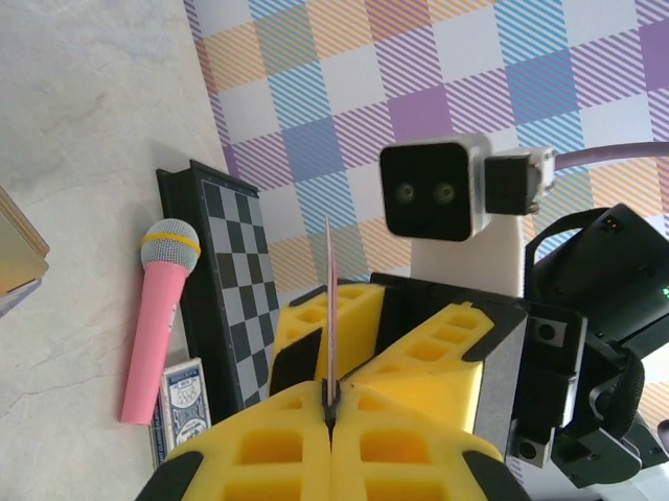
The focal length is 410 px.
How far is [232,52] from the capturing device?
662mm

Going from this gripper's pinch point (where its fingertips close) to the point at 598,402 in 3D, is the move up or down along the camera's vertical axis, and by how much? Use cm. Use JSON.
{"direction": "down", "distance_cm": 4.7}

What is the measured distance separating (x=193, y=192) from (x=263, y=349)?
0.21 meters

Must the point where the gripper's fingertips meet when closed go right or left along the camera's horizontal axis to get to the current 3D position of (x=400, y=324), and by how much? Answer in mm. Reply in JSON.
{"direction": "right", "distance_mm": 31}

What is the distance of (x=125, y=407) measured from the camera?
1.024ft

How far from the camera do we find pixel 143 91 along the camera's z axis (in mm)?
440

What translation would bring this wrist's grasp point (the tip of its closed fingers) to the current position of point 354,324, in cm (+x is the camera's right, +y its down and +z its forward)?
(0.9, -0.9, 5.8)

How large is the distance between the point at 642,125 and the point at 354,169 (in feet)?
1.37

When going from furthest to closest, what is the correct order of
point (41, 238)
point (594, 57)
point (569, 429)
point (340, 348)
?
point (594, 57) → point (569, 429) → point (41, 238) → point (340, 348)

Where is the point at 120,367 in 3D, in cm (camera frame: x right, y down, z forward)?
(-16.6, 9.3, 32.6)

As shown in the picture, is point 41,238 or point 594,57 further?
point 594,57

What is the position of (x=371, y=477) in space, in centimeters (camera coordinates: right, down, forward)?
(0.6, 3.1, 5.6)

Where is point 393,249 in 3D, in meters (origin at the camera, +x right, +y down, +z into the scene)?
(0.107, -0.003, 0.676)

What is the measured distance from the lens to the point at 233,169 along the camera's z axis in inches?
27.00

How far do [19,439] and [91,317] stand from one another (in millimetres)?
92

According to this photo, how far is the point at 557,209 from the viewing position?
1.973 feet

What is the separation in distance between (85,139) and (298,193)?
1.236 feet

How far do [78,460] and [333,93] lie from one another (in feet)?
1.87

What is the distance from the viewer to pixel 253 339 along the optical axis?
47.8 cm

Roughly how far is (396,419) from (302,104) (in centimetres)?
64.7

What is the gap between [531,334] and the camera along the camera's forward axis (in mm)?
158

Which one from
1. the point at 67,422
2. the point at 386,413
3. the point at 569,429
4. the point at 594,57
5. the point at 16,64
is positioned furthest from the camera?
the point at 594,57

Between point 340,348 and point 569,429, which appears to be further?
point 569,429

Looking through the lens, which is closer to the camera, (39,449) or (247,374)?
(39,449)

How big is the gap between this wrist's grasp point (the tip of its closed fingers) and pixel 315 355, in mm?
39

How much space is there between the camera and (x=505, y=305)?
0.14 meters

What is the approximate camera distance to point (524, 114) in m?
0.61
